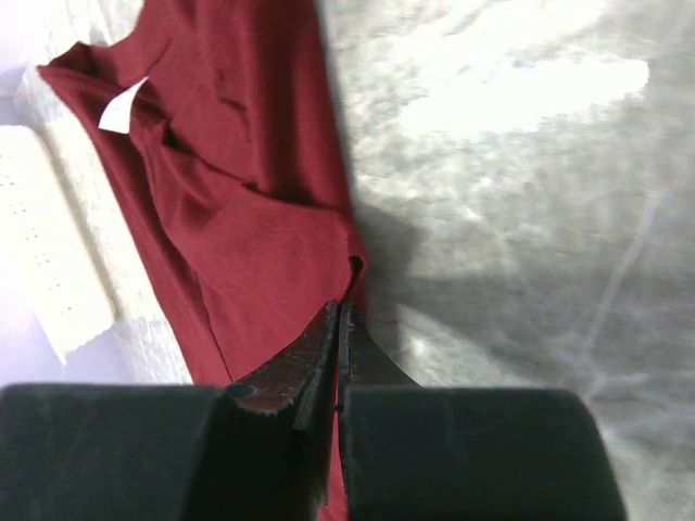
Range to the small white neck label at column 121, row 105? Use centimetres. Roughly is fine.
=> 23 cm
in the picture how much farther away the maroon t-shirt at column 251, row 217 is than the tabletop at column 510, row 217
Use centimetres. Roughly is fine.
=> 6 cm
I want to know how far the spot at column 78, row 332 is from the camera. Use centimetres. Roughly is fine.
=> 59 cm
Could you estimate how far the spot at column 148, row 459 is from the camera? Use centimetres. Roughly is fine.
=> 3 cm
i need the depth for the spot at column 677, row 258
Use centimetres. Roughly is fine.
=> 8 cm
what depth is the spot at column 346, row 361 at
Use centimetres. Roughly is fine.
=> 9 cm
